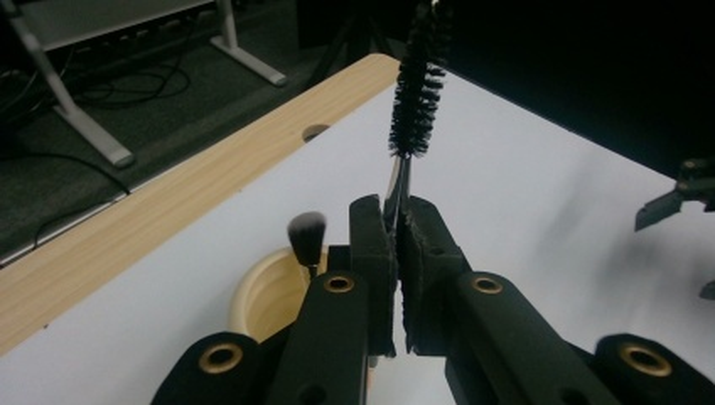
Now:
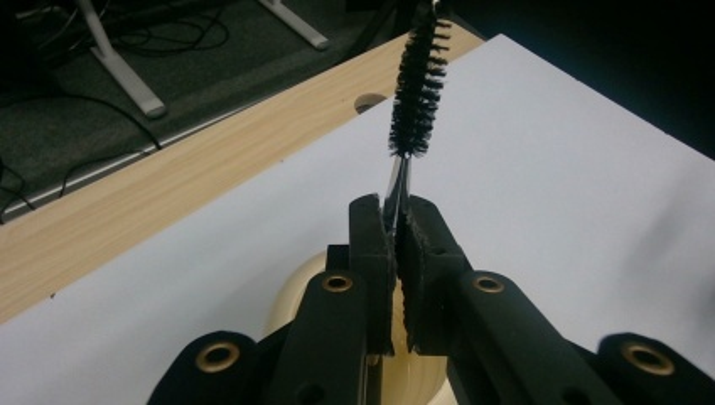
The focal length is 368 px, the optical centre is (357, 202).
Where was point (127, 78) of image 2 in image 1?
[92, 132]
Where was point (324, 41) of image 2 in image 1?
[282, 78]
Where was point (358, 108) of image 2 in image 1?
[305, 138]
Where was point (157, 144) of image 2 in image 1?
[127, 191]
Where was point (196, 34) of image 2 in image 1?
[158, 83]
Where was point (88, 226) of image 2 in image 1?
[72, 266]
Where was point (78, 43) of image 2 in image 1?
[40, 103]
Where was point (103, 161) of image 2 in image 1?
[74, 214]
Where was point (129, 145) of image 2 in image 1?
[99, 196]
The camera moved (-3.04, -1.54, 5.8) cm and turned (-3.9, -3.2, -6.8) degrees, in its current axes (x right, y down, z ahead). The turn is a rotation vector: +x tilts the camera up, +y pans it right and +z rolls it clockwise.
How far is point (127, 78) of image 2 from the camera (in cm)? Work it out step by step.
In image 1: (92, 132)
Lens distortion: small
Corrected for the turn = (92, 132) rotated by (3.9, 3.2, 6.8) degrees = (129, 79)
Parallax in x = 129 − 127 = 2 px, too small to triangulate
Estimated depth ≈ 128.7 cm
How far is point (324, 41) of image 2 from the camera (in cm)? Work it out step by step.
In image 1: (282, 78)
Lens distortion: small
Corrected for the turn = (282, 78) rotated by (3.9, 3.2, 6.8) degrees = (318, 44)
Parallax in x = 318 − 324 = -6 px, too small to triangulate
Estimated depth ≈ 156.2 cm
